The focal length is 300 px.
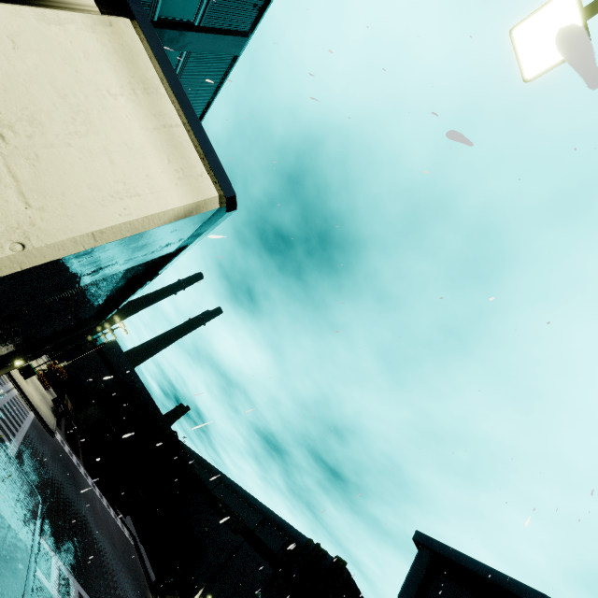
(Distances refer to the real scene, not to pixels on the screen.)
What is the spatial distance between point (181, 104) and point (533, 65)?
4.82 meters

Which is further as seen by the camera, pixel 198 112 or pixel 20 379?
pixel 20 379

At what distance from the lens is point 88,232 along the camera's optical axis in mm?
1220

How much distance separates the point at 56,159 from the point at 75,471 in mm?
36242

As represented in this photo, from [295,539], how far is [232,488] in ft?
42.8

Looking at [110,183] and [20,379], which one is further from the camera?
[20,379]

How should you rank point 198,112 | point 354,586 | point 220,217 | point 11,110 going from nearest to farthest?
point 11,110 < point 220,217 < point 198,112 < point 354,586

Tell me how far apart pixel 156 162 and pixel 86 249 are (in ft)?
1.72

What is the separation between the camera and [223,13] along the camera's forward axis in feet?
36.2

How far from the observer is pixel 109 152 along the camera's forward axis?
131 cm

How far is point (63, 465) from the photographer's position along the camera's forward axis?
24.2 metres

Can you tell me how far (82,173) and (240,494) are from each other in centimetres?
4168

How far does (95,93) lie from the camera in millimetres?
1310

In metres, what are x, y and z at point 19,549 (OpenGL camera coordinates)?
(-9.34, -8.37, -9.98)

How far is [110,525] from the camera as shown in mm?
26938

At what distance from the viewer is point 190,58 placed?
12359 millimetres

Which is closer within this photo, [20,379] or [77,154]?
[77,154]

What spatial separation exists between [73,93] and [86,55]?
21 cm

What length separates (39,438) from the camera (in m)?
22.7

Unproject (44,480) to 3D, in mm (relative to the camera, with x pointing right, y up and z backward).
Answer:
(-15115, -10789, -17750)

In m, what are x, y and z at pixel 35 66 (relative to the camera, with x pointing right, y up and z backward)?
(-1.05, 0.93, -1.19)

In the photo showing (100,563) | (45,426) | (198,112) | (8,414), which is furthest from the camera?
(45,426)

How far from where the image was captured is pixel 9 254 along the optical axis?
1.07 m
